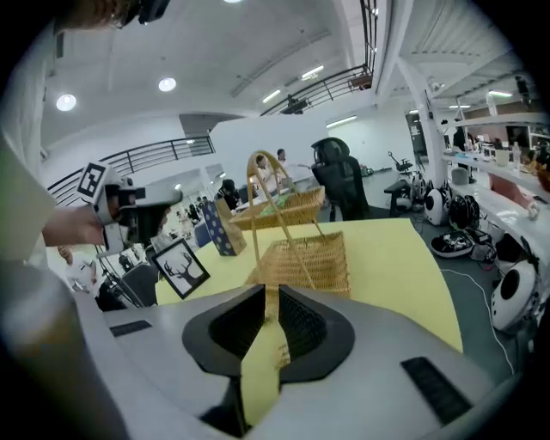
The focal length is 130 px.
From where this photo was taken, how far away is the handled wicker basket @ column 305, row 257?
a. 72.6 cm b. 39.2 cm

b

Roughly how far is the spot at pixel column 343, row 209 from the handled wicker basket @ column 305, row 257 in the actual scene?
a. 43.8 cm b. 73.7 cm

b

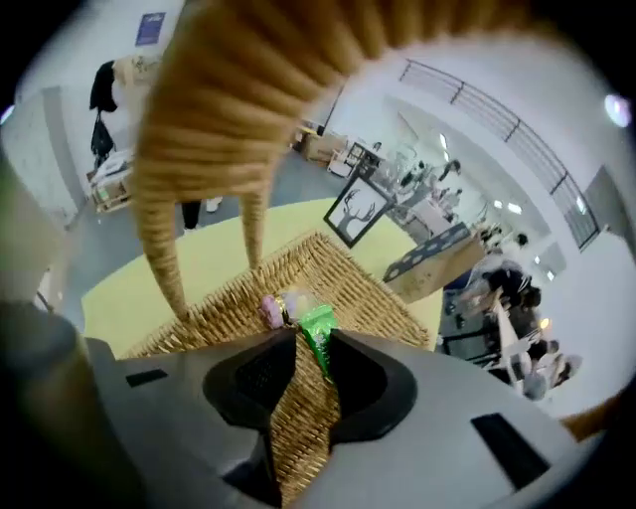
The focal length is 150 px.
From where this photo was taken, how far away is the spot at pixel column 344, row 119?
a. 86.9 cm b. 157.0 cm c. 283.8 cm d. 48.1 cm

c

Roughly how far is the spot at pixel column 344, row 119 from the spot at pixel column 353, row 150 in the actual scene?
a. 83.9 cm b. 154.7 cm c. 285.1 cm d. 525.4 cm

a

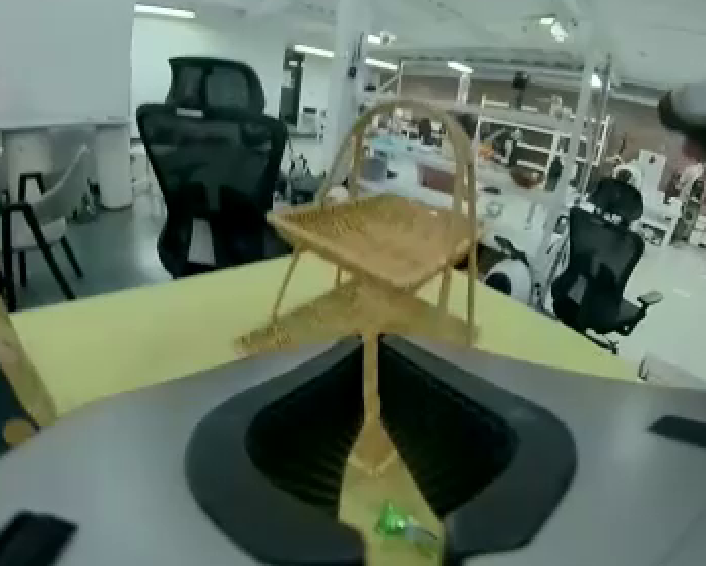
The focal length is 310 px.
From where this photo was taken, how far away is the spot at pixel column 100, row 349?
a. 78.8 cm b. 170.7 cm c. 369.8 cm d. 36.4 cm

d

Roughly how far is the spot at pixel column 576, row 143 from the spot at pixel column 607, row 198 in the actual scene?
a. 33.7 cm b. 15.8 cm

a

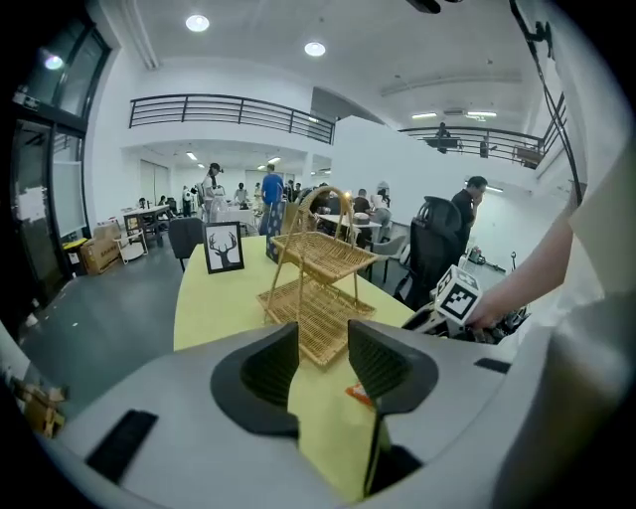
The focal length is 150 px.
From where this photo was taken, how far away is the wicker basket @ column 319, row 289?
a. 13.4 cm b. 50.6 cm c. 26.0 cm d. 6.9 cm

b

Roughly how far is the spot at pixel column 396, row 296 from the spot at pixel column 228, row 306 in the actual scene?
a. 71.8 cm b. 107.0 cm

b

